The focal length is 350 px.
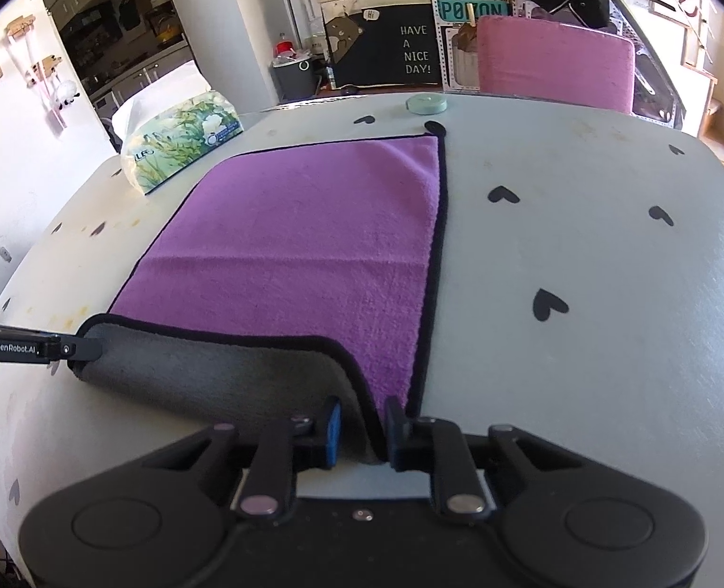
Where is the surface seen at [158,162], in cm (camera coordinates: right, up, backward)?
(-28.0, 18.6, -40.3)

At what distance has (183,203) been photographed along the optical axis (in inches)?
14.60

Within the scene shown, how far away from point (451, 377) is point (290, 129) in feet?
1.33

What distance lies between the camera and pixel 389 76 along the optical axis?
5.631 ft

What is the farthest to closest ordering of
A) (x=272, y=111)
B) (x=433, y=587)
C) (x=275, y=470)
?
1. (x=272, y=111)
2. (x=275, y=470)
3. (x=433, y=587)

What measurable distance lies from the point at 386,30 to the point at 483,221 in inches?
71.91

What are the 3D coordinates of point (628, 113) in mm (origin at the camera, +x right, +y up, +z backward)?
(1282, 908, -1166)

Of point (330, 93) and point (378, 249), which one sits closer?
point (378, 249)

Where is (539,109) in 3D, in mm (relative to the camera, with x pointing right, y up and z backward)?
(235, 251, -381)

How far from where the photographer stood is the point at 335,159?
347 mm

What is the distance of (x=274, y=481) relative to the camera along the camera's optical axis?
0.201 ft

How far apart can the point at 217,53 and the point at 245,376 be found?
228.6 centimetres

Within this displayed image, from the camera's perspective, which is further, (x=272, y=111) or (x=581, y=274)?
(x=272, y=111)

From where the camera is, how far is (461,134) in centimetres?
35.4

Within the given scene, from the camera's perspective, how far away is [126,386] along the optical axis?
211 mm

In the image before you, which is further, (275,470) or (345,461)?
(345,461)

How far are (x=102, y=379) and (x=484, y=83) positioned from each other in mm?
1726

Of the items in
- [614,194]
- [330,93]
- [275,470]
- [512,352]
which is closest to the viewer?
[275,470]

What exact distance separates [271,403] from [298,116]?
446 mm

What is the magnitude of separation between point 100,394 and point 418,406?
253mm

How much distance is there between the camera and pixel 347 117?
434 millimetres

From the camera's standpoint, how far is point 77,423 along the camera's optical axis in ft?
0.68

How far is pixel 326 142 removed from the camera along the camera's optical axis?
0.39m
